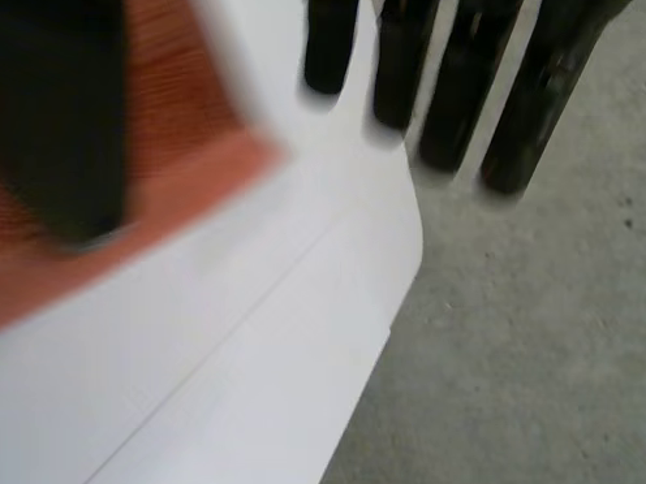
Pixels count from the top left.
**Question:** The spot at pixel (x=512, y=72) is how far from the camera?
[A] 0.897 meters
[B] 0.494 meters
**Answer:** [B] 0.494 meters

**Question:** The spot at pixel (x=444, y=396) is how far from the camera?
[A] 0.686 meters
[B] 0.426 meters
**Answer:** [A] 0.686 meters

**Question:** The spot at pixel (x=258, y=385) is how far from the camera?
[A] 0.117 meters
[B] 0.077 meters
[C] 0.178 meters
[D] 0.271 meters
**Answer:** [D] 0.271 meters

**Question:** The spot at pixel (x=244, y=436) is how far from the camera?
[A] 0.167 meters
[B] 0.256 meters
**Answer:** [B] 0.256 meters

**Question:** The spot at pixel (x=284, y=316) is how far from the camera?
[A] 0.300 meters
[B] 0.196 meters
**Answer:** [A] 0.300 meters

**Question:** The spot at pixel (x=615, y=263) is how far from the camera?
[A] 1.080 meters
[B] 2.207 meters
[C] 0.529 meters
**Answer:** [C] 0.529 meters

